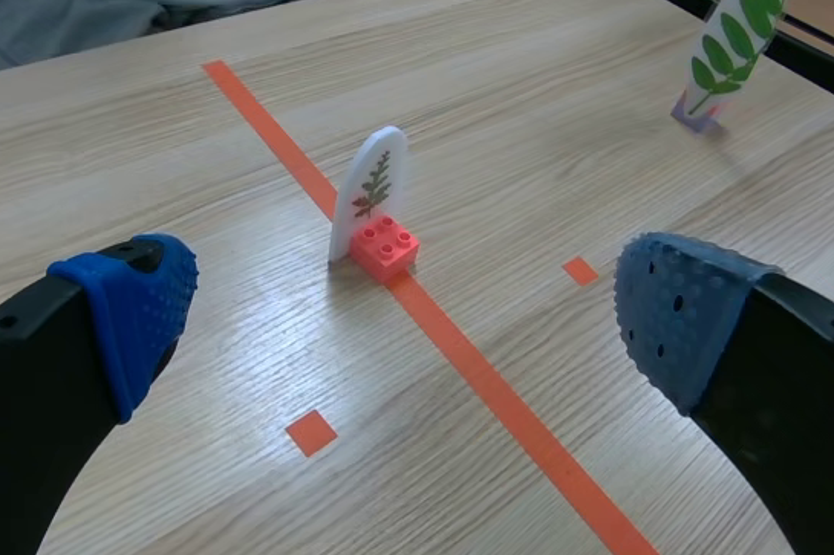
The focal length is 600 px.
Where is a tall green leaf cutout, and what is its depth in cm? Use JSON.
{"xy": [739, 29], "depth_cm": 47.7}
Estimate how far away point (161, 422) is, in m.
0.320
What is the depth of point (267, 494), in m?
0.301
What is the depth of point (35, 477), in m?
0.078
